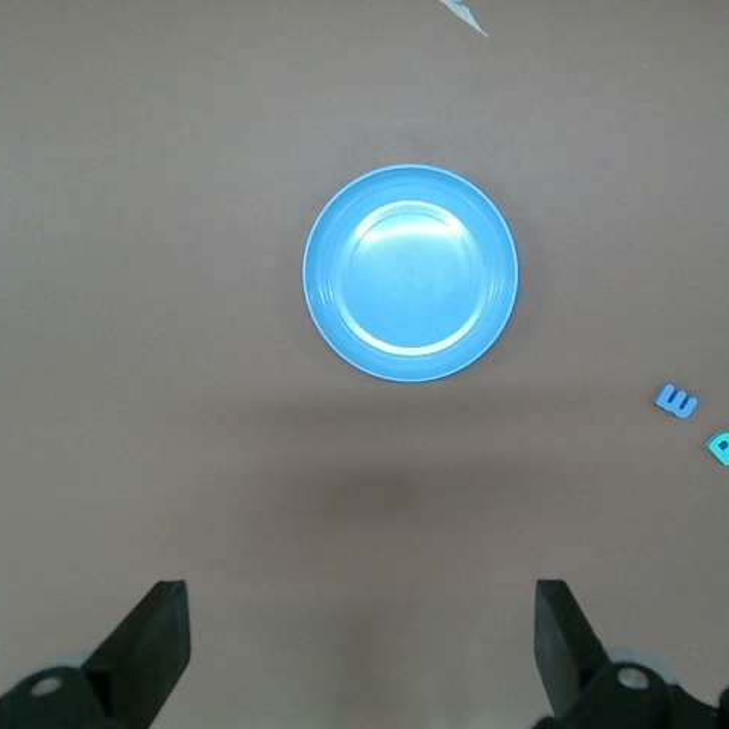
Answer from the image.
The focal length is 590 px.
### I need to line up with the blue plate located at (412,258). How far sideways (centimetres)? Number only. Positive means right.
2.0

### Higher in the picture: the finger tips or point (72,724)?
the finger tips

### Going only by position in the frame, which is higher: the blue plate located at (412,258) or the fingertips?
the blue plate located at (412,258)

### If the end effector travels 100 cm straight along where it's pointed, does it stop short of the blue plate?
no

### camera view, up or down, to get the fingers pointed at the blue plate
up

